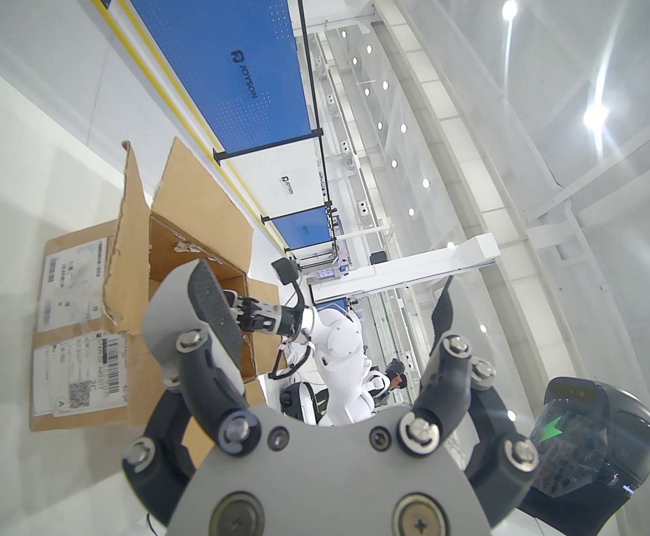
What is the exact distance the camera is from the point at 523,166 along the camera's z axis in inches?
214.66

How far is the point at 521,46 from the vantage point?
4.419m

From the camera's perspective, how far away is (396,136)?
7208 millimetres

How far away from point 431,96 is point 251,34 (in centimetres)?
646.7

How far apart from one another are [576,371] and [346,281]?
5822 millimetres

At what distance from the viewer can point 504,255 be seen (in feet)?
19.139

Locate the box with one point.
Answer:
[204, 228]

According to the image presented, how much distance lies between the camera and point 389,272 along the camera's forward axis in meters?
6.230

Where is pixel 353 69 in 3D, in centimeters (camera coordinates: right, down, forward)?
(70.4, -673.4, 797.6)

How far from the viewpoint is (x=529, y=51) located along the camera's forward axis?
433.5 centimetres

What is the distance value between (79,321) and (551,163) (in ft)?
23.470

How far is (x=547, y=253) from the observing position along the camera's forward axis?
5798mm

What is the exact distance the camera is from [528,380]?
5864mm

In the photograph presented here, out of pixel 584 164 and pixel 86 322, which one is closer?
pixel 86 322

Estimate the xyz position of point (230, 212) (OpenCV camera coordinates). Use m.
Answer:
(-0.210, -0.113, 0.496)

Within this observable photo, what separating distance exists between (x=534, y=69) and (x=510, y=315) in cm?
551.6

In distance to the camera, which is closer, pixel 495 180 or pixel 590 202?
pixel 590 202

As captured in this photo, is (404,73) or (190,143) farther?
(404,73)
